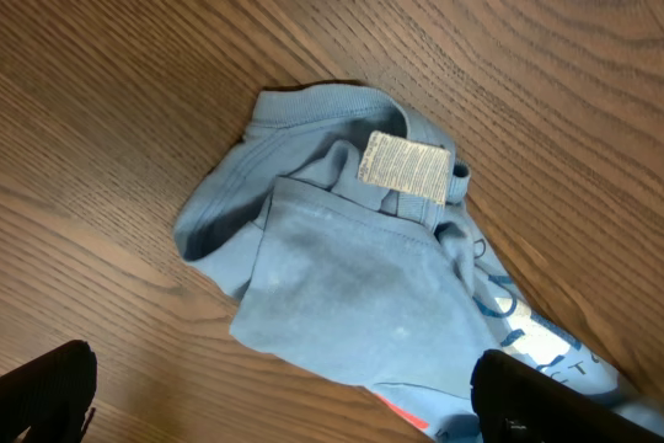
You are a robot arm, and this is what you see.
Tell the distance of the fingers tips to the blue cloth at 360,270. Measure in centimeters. around 13 cm
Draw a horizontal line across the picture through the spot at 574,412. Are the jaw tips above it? yes
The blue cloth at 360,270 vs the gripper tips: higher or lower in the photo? higher
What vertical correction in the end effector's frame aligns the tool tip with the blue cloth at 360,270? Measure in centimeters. 5 cm down
